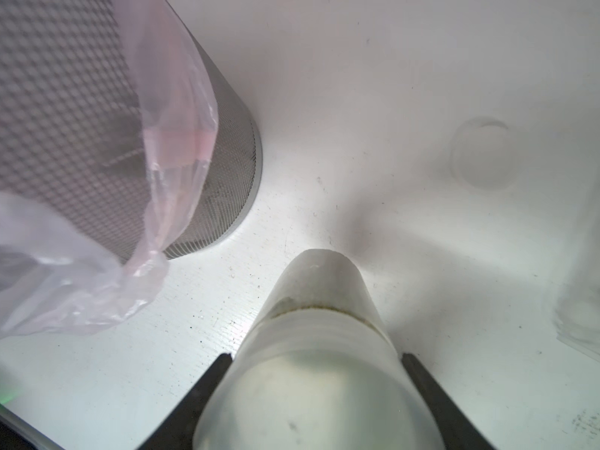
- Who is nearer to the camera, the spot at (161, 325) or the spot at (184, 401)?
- the spot at (184, 401)
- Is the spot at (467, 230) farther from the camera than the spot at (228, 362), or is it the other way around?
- the spot at (467, 230)
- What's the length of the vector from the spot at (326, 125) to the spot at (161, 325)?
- approx. 0.278 m
